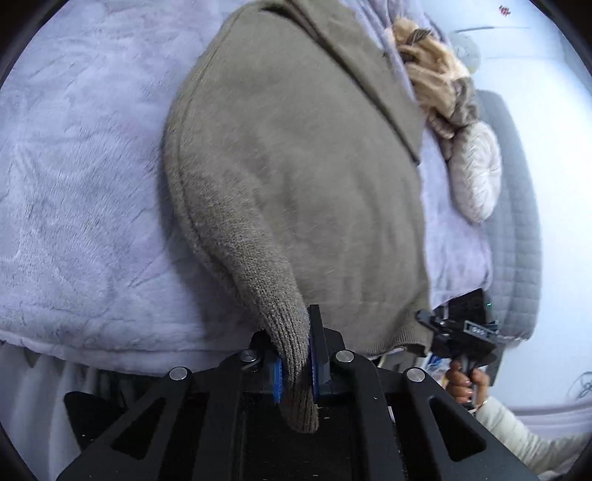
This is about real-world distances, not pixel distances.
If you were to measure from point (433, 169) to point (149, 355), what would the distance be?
61.8 centimetres

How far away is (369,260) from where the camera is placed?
177 mm

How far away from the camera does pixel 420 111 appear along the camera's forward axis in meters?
0.384

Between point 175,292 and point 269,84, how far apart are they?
134 mm

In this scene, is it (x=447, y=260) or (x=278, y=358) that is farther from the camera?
(x=447, y=260)

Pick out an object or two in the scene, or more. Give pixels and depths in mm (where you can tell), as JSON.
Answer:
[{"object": "tan striped garment", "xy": [437, 81], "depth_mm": 340}, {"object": "olive-brown knitted sweater", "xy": [296, 178], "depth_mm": 128}, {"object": "round cream cushion", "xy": [477, 174], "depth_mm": 482}, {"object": "grey quilted cover", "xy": [518, 222]}, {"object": "lilac plush blanket", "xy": [81, 178]}]

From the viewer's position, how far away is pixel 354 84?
20.8 centimetres

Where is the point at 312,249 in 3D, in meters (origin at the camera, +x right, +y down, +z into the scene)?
(0.009, 0.000, 0.139)

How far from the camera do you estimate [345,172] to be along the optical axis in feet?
0.541

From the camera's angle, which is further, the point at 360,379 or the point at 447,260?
the point at 447,260

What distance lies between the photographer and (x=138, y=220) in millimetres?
83

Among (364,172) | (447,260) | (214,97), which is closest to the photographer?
(214,97)

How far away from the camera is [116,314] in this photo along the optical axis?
0.249 ft

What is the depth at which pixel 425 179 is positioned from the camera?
424 millimetres

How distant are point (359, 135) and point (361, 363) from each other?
0.653 feet

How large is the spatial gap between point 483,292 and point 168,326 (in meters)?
0.388

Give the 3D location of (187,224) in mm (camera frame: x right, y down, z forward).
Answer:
(-46, -10, 87)

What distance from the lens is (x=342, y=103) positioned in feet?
0.590
